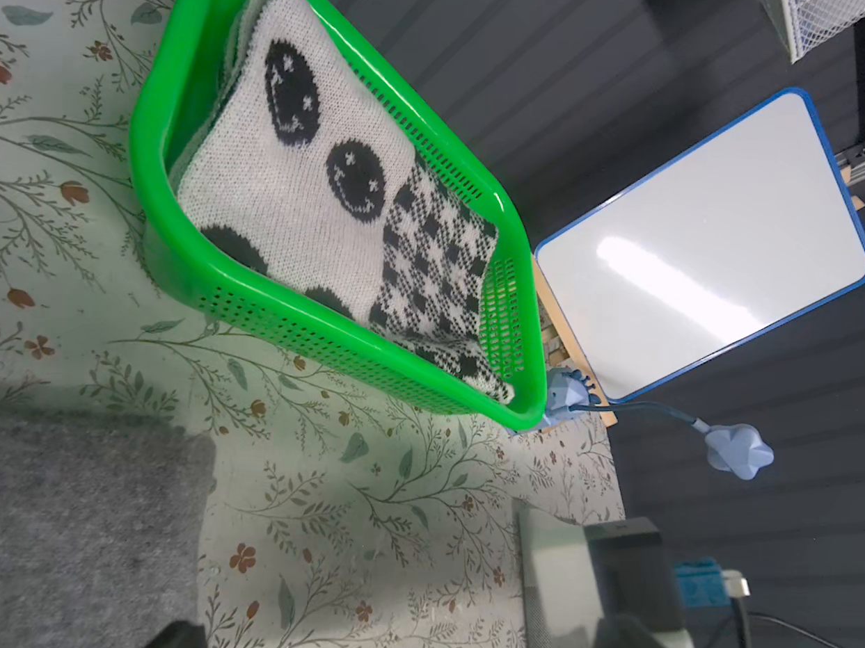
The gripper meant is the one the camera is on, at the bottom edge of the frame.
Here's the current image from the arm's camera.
up or down in the cam view to aim at the basket at column 194, row 271

Up.

Forward distance along the gripper's axis, fingertips to the basket at column 194, row 271?

16.0 cm.

Please say if the basket at column 194, row 271 is on the left or right of the tool.

Left.

